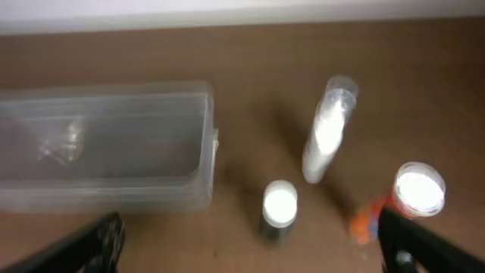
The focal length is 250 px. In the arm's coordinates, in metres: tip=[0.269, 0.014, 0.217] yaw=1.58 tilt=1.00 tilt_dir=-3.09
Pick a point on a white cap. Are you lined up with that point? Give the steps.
White cap: at (279, 211)
Going straight down, the gripper lands at: (252, 270)
Offset right in the image ≈ 0.025 m
Offset up in the image ≈ 0.037 m
Image right, in the arm's axes = (cos(yaw), sin(yaw)) = (cos(1.58), sin(1.58)) = (-0.009, 1.000)
Image up, in the arm's axes = (-sin(yaw), cos(yaw)) = (-1.000, -0.009)
Move = offset right · image right + offset up · image up = 0.025 · (-0.009, 1.000) + 0.037 · (-1.000, -0.009) = (-0.037, 0.025) m
Goal = tip + move = (0.269, 0.014) + (-0.037, 0.025) = (0.232, 0.039) m
Distance to move = √((-0.037)² + 0.025²) = 0.045 m
Lined up (within 0.02 m)? 0.045 ≥ 0.02, so no
